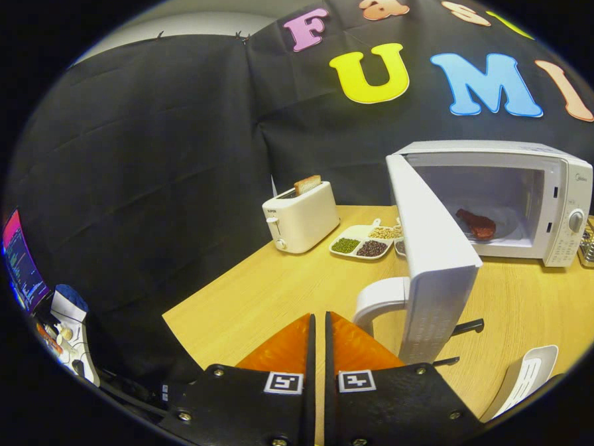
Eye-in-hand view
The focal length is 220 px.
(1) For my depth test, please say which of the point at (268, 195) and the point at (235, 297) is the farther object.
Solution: the point at (268, 195)
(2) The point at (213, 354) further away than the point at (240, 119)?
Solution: no
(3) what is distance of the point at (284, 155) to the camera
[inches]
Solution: 38.9 inches
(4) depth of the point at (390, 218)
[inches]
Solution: 25.4 inches
